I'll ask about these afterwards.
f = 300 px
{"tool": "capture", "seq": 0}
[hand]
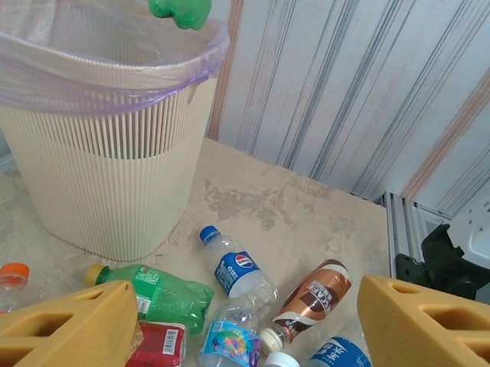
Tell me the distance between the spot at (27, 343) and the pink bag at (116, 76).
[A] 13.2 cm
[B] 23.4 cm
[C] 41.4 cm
B
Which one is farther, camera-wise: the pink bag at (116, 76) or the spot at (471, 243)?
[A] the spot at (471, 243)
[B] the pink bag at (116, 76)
A
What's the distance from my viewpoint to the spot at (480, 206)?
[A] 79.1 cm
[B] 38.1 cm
B
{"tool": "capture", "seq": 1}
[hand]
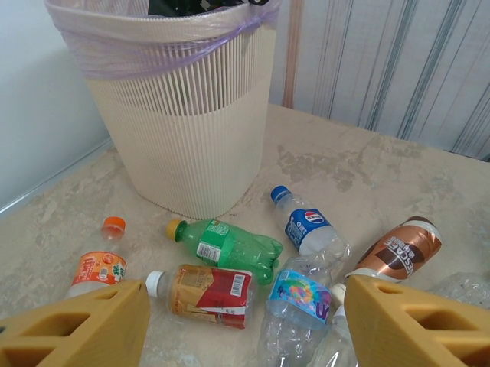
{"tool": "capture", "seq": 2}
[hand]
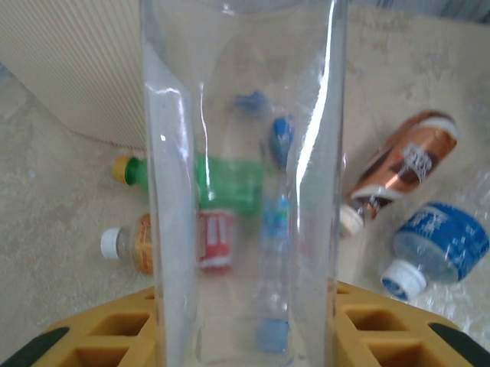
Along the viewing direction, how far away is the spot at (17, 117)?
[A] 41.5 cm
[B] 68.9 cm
A
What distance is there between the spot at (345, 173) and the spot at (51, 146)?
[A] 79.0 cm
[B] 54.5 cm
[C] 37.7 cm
C
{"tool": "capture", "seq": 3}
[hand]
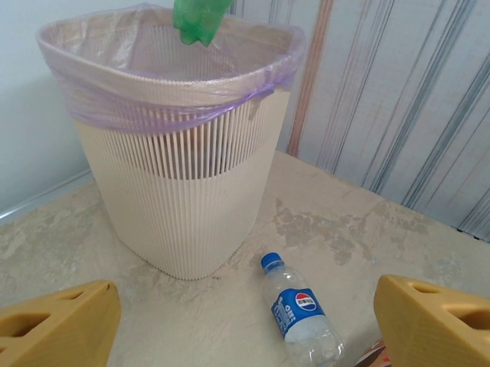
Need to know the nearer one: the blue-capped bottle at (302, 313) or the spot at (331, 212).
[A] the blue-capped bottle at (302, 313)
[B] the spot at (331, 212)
A
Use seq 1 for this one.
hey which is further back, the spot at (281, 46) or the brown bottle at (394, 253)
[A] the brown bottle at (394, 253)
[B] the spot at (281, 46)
B
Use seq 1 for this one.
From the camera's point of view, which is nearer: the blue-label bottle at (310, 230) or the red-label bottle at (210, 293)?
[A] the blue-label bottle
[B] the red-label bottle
B
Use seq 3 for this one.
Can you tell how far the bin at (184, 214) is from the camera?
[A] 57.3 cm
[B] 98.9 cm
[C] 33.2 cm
C
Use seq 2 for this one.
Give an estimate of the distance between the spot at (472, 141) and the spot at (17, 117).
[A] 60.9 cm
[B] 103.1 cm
A
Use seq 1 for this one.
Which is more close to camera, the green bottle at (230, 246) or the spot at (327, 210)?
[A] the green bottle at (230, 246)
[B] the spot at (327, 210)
A
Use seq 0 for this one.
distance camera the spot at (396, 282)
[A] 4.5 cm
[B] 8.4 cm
B
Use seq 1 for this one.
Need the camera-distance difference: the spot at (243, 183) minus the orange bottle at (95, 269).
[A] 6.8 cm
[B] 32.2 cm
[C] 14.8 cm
C
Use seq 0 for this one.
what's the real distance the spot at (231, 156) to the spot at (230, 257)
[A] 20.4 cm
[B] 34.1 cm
B
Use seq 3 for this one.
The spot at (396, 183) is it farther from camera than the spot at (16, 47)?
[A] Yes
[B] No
A
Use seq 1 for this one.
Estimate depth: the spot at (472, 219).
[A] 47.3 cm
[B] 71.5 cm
A
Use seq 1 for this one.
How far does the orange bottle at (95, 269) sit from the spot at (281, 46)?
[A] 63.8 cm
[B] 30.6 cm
A
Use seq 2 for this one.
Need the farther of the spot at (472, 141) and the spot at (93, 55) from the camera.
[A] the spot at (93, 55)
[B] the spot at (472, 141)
B
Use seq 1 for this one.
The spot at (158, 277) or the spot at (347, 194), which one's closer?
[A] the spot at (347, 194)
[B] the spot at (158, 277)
B
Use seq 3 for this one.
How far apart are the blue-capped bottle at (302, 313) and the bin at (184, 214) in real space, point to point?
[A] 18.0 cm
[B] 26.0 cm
A
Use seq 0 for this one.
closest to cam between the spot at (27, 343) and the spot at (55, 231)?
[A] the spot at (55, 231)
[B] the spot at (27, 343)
B
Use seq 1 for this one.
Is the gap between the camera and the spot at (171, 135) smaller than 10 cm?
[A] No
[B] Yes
A
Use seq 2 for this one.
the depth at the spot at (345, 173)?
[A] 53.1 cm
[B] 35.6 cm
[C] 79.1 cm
B
